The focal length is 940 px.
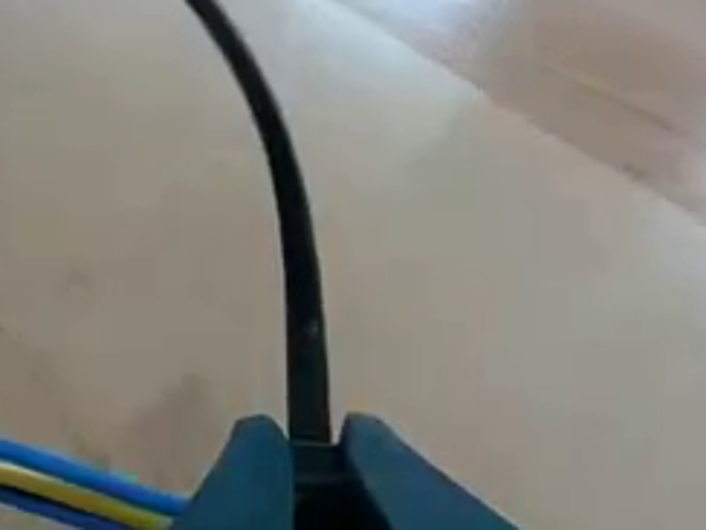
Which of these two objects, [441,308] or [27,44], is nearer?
[441,308]

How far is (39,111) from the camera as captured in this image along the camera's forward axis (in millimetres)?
169

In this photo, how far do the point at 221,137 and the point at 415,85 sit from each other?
38 mm

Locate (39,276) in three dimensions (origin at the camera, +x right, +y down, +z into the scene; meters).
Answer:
(-0.051, 0.002, 0.147)

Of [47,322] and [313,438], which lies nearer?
[313,438]

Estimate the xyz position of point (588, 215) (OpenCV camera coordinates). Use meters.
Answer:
(0.038, -0.008, 0.162)

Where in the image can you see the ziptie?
(276, 140)

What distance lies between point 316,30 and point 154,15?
0.03m

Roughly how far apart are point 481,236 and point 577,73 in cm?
4.4

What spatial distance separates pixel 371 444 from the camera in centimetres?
9.8

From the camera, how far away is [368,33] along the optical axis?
186 mm

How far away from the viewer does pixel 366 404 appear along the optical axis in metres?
0.14

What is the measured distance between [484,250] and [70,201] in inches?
2.74

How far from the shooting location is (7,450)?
0.420ft

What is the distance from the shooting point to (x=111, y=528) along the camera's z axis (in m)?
0.12

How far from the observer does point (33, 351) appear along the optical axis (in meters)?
0.14

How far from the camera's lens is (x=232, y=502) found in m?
0.08

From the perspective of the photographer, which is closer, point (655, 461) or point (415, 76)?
point (655, 461)
